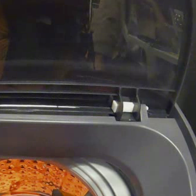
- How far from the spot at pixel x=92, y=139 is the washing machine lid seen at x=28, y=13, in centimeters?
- They're about 16.4 centimeters apart.
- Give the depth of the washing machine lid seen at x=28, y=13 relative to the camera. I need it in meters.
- Roughly 0.167 meters.
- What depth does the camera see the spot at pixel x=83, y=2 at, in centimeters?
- It's about 17.6 centimeters away.
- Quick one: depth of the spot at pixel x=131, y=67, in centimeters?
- The camera is 23.3 centimeters from the spot at pixel x=131, y=67.
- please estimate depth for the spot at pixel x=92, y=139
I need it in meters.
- Around 0.206 meters.
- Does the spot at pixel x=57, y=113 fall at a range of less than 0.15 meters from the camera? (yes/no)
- no
